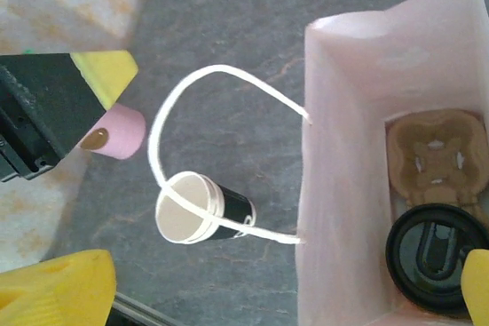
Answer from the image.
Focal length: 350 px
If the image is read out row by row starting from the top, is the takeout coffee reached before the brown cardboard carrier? no
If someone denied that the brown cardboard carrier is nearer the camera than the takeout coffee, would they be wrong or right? right
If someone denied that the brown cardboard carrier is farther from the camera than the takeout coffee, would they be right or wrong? wrong
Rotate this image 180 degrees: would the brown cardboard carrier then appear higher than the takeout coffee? no
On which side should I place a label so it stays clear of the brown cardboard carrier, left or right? left
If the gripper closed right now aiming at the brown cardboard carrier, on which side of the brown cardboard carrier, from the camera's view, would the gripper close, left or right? left
